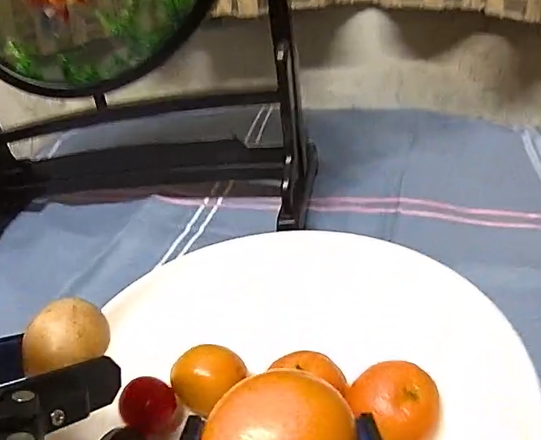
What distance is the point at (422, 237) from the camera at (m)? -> 0.32 m
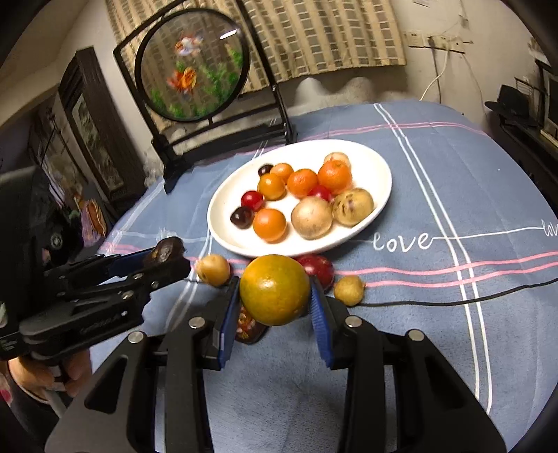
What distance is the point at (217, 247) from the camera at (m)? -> 0.28 m
